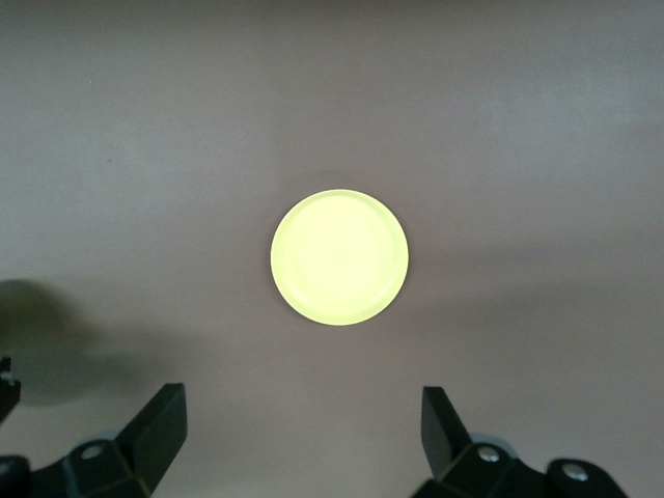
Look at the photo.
Prompt: So how far is the point at (386, 289) from the point at (327, 406) in mm?
Response: 193 millimetres.

Prompt: So how far is the point at (64, 157) from the point at (551, 186) in mm?
Response: 658 millimetres.

Prompt: So how far is the point at (548, 218) from the point at (627, 369) in mm?
Response: 259 millimetres.

